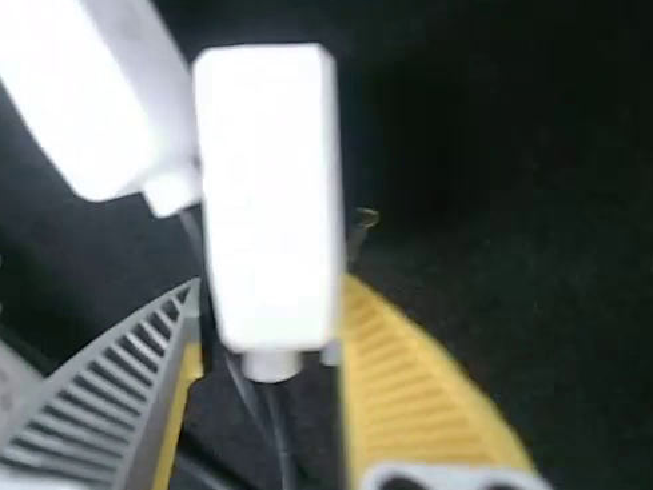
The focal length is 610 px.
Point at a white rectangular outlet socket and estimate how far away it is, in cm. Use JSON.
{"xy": [265, 98], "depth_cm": 9.6}
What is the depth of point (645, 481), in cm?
13.9
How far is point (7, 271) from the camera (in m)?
0.158
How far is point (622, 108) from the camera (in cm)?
12.2
